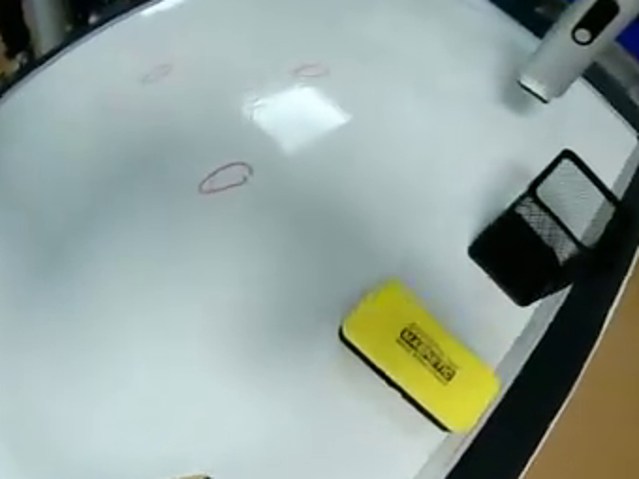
> Where along the depth axis is the surface at x=256, y=303, counting from the camera?
A. 47 cm B. 27 cm
B
> Which lies at a shorter distance from the camera: the surface at x=634, y=64 or the yellow eraser located at x=416, y=350?
A. the surface at x=634, y=64 B. the yellow eraser located at x=416, y=350
B
> whats closer to the camera the surface at x=617, y=290 or the surface at x=581, y=476
A. the surface at x=581, y=476 B. the surface at x=617, y=290
B
> What's the camera depth reading for the surface at x=356, y=273?
A. 17 cm B. 29 cm
B
> How far away from the viewer does the surface at x=341, y=179 sit?
A. 32 cm B. 233 cm C. 62 cm D. 121 cm
A
> What is the distance between the camera and the surface at x=160, y=316?
A. 48 cm B. 14 cm C. 26 cm D. 91 cm
C
